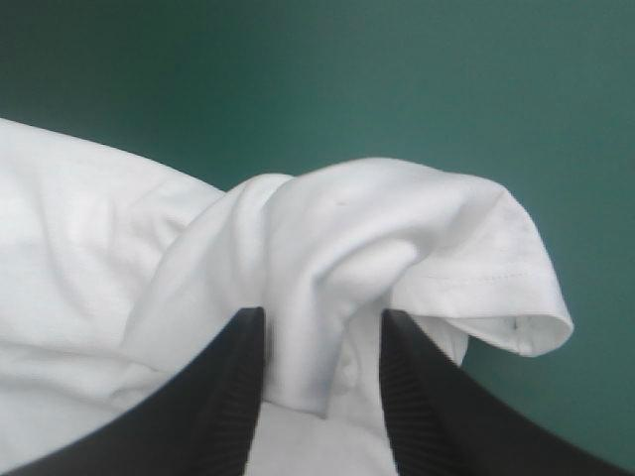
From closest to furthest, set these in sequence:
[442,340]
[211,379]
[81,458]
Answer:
[81,458] → [211,379] → [442,340]

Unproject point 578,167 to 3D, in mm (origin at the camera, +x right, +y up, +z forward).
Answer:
(121, 22, 227)

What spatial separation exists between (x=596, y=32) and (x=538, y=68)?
32 millimetres

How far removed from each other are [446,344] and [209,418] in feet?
0.48

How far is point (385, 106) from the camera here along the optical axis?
0.24 m

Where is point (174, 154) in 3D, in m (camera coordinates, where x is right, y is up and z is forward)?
(-0.074, 0.032, 0.256)

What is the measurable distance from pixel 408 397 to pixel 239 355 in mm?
33

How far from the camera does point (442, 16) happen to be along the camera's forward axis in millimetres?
247

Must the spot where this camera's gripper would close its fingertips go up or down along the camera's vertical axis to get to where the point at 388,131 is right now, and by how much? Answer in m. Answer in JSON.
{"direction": "up", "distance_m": 0.074}

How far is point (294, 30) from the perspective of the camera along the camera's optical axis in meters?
0.26

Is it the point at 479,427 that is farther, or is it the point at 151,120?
the point at 151,120

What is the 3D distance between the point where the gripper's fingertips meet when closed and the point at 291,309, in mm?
11

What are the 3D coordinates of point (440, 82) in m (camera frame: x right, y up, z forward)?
(0.061, 0.065, 0.242)

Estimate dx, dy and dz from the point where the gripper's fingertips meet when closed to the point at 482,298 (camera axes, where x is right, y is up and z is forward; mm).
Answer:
(52, 5, 37)

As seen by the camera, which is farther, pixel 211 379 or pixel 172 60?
pixel 172 60

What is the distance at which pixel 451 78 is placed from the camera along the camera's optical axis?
24.1cm

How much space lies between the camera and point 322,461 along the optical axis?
0.681ft

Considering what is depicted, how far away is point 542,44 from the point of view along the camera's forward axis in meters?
0.24

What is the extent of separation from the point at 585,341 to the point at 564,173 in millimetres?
76

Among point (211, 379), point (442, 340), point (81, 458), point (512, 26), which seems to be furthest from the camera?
point (512, 26)

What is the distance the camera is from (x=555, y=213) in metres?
0.23

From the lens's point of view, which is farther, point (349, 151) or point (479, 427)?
point (349, 151)

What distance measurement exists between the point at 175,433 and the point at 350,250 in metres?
0.07

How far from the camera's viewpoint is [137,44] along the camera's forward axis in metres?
0.27

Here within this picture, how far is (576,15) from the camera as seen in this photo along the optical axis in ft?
0.78

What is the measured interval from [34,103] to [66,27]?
0.153ft

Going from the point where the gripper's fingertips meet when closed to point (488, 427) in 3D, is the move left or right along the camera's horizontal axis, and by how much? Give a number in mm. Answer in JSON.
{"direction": "right", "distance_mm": 24}
